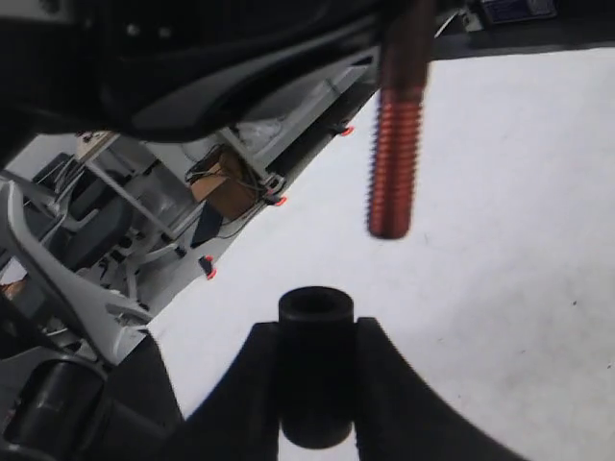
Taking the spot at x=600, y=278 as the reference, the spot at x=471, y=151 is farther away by 0.183m.
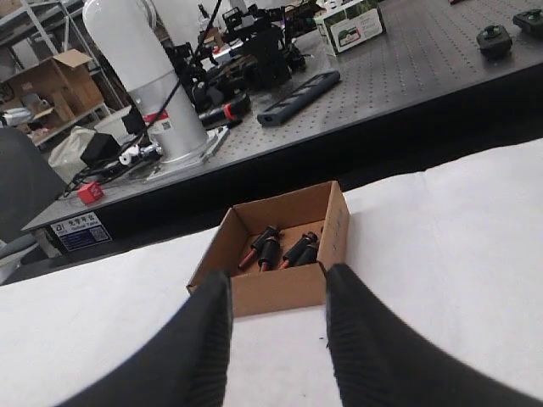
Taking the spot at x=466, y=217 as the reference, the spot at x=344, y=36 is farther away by 0.696m.
